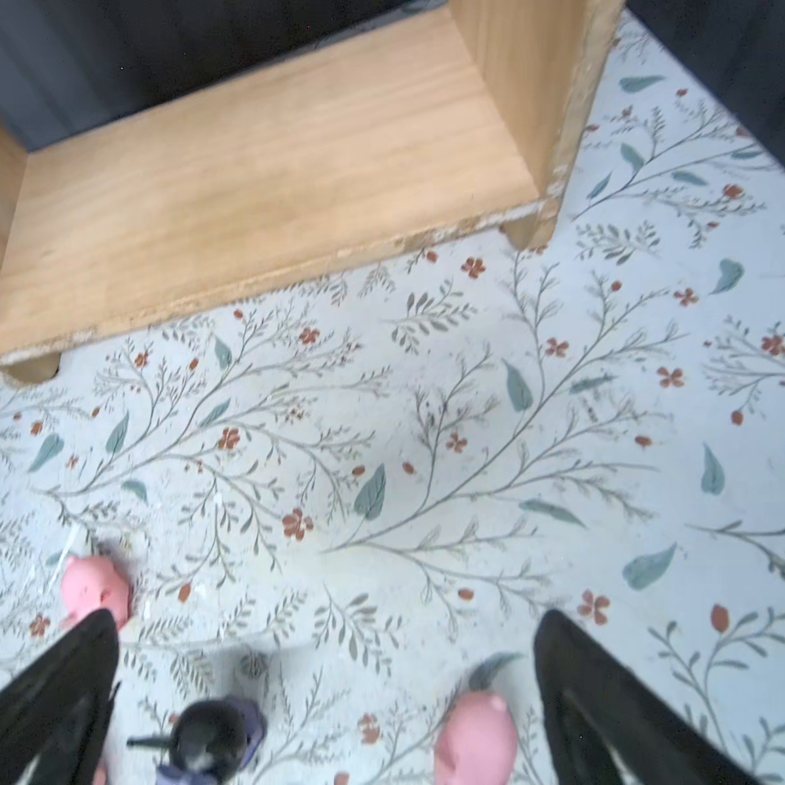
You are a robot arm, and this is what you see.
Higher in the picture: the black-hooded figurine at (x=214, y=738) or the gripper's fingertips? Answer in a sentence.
The gripper's fingertips are higher in the picture.
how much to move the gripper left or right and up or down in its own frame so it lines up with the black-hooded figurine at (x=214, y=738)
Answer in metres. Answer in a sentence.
It's 0.050 m to the left and 0.143 m down.
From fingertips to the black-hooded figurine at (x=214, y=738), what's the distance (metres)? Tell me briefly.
0.160 m.
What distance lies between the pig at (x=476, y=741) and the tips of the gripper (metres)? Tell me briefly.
Around 0.154 m to the pig at (x=476, y=741).
